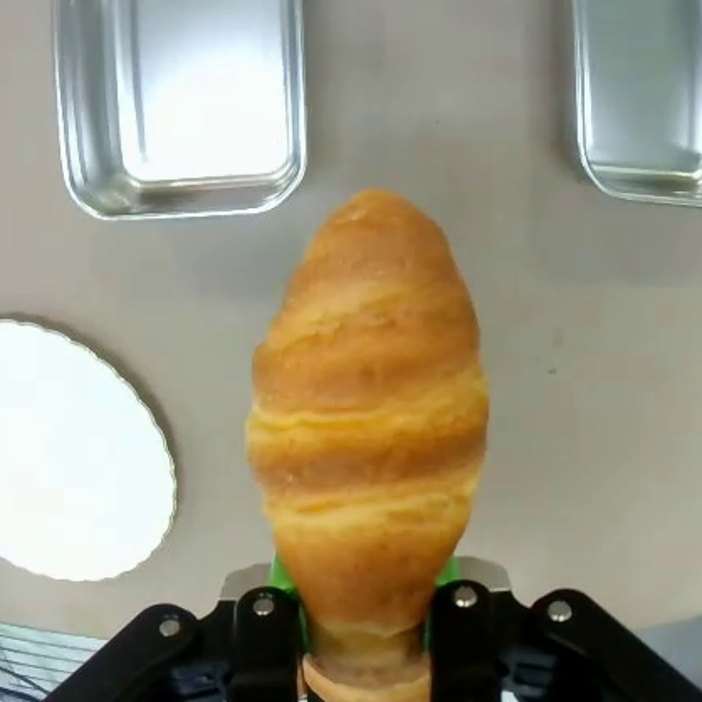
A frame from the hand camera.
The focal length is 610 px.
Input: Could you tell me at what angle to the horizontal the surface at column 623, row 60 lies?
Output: 0 deg
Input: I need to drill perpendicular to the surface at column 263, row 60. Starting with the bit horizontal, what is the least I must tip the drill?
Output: 89 deg
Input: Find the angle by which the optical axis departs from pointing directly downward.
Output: 21 deg
